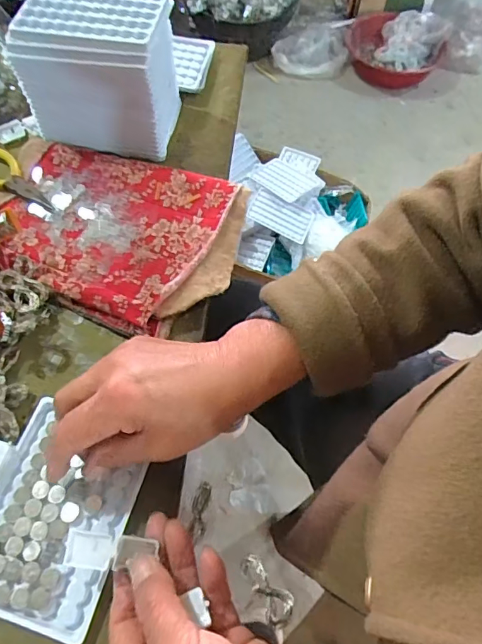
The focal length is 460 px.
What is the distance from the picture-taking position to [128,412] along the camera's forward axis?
261 mm

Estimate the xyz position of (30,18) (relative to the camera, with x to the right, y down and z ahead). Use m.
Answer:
(-0.179, -0.258, 0.373)

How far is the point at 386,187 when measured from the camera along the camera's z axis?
4.788 feet

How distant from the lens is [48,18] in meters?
0.374

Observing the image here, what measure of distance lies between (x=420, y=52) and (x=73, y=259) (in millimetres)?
1626

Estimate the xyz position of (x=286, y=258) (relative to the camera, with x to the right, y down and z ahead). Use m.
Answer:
(0.093, -0.132, 0.949)

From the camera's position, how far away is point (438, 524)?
205mm

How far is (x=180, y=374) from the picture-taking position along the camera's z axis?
27.6 cm

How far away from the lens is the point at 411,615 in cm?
20.5

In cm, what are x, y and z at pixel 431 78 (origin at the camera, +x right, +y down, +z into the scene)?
(65.3, -83.7, 155.6)

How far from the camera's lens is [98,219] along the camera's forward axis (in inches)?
16.03

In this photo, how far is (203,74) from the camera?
51.2cm

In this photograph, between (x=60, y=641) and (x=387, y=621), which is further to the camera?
(x=60, y=641)

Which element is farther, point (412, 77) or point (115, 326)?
point (412, 77)

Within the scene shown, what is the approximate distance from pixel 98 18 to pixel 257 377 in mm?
338

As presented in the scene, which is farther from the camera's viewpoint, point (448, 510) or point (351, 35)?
point (351, 35)

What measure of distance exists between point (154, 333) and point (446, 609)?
0.254 metres

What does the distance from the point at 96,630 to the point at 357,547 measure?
18.3 cm

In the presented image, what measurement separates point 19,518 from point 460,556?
0.844 ft

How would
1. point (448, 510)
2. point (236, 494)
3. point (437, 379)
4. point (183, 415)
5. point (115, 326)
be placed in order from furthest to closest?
point (236, 494)
point (437, 379)
point (115, 326)
point (183, 415)
point (448, 510)

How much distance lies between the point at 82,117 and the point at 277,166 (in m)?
0.615

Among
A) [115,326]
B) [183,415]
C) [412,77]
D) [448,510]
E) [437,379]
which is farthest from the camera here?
[412,77]

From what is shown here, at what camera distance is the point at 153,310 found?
36.5cm
